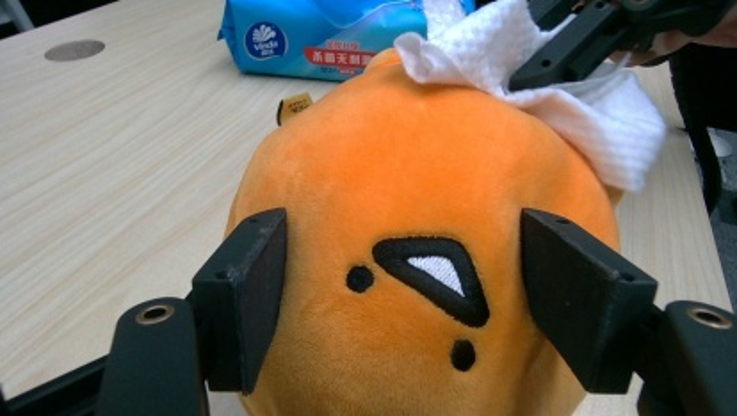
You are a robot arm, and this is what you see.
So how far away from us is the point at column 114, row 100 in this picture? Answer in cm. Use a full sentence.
Looking through the camera, the point at column 114, row 100 is about 29.9 cm away.
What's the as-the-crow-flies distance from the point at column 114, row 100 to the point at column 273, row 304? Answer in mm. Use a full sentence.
Measured in 3D, the distance from the point at column 114, row 100 to the point at column 273, row 304 is 300 mm.
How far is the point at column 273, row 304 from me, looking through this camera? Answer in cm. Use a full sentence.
In camera coordinates, the point at column 273, row 304 has a depth of 8.1 cm.
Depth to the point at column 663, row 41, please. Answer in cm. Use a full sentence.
From where the picture was taken, the point at column 663, row 41 is about 14.9 cm away.
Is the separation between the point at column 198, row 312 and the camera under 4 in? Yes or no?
Yes.
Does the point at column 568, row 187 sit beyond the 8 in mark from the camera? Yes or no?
No.
